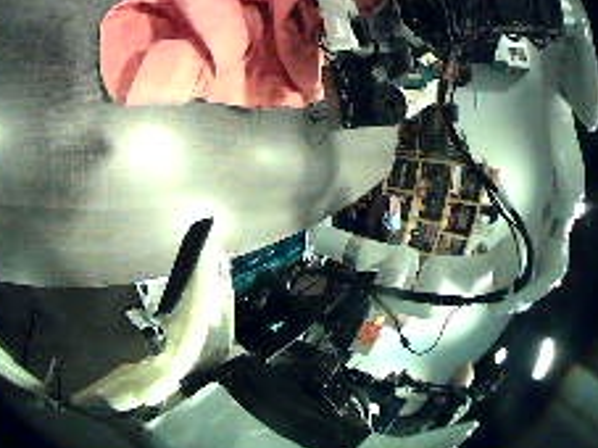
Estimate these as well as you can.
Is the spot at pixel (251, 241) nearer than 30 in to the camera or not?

yes

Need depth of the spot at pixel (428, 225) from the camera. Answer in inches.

89.6 in

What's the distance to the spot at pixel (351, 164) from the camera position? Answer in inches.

21.4 in

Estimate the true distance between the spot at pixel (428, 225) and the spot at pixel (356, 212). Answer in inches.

35.7 in

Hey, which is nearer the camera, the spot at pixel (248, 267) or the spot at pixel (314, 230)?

the spot at pixel (248, 267)

